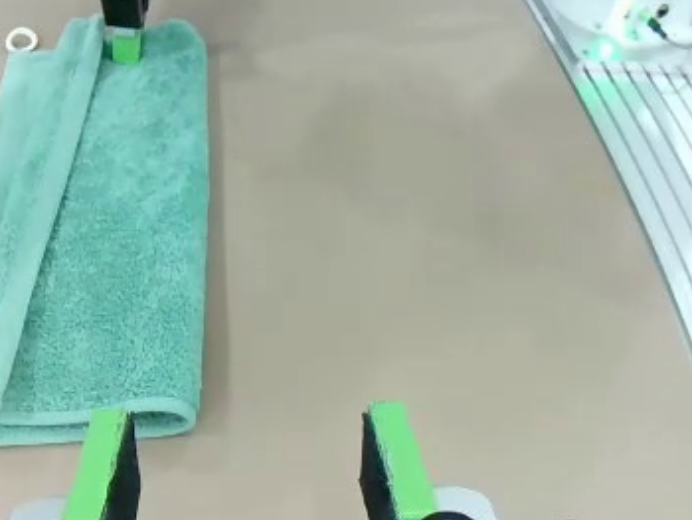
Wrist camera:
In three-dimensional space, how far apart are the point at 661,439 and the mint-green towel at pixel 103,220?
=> 36.9 cm.
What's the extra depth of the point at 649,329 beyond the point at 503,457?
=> 5.7 cm.
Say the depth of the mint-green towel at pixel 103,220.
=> 44.3 cm.
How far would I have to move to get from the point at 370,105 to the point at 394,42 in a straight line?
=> 8.7 cm.
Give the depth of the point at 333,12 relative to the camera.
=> 60.3 cm.
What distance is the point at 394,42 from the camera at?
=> 58.2 cm.
